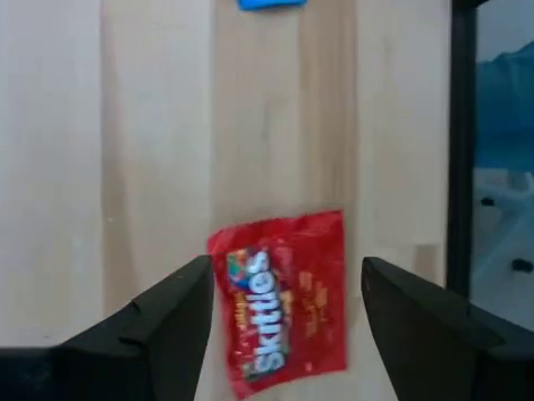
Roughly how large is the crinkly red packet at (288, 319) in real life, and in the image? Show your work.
Real size ≈ 7.9 cm
Opposite edges: (273, 219), (298, 377)
Apparent size = sqrt((298 - 273)^2 + (377 - 219)^2) = 160 px
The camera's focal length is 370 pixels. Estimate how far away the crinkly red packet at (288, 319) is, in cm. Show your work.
Depth = focal length * real size / apparent size = 370 * 7.9 / 160 = 18.3 cm
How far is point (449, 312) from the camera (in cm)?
7.1
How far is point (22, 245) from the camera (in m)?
0.145
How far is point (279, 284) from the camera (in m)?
0.171
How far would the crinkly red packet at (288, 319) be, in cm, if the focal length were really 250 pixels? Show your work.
Depth = focal length * real size / apparent size = 250 * 7.9 / 160 = 12.3 cm
